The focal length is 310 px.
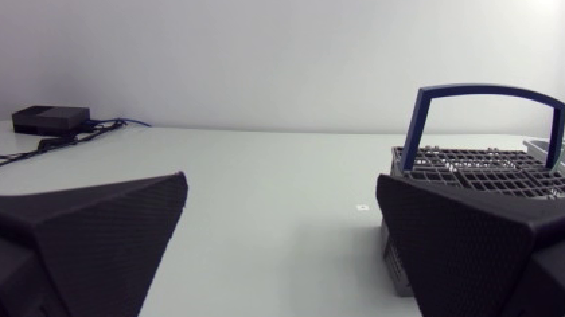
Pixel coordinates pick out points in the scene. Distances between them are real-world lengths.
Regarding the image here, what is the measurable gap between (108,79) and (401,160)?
799 millimetres

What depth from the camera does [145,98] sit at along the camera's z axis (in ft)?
2.55

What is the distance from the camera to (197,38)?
71.5 centimetres

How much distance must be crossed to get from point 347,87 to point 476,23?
1.484ft

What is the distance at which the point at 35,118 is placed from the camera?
0.62 metres

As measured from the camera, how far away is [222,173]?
0.56 metres

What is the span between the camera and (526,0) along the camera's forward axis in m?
0.66

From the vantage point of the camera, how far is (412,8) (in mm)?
686

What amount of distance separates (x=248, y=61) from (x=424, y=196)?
0.72m

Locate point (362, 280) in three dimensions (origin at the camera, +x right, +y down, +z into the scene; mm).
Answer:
(88, 140, 317)

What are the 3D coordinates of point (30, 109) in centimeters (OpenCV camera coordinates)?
(-77.3, -10.8, 69.1)

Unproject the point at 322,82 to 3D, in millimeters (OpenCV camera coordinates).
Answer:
(104, -195, 768)

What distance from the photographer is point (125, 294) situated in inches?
2.71

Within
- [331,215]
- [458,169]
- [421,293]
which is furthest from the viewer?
[331,215]

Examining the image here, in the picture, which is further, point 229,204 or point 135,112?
point 135,112

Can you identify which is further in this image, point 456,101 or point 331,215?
point 456,101

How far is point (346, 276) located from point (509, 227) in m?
0.30

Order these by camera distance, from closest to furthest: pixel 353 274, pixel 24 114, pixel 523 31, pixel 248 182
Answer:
pixel 353 274
pixel 248 182
pixel 24 114
pixel 523 31

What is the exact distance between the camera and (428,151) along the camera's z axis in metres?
0.36

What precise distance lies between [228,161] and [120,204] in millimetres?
546

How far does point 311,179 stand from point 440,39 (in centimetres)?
55.2

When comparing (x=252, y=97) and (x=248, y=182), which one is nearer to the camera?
(x=248, y=182)

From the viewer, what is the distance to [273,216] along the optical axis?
438 mm
